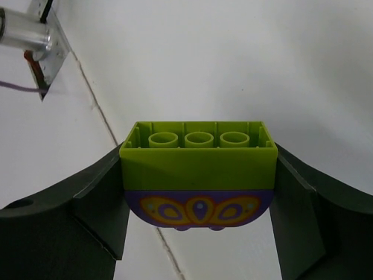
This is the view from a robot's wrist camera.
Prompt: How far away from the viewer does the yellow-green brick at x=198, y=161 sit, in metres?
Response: 0.116 m

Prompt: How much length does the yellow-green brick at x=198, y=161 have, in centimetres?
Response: 6.3 cm

